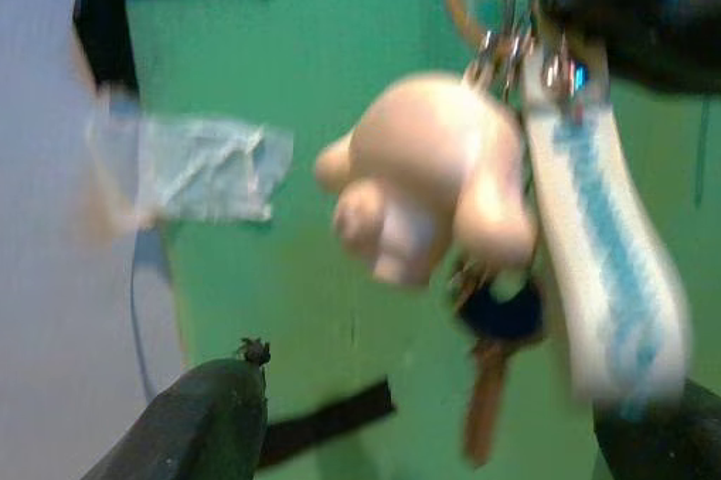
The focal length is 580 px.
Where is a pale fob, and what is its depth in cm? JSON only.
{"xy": [427, 172], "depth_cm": 9.2}
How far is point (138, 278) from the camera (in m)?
0.156
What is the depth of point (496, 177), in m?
0.086
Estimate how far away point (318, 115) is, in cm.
16.0
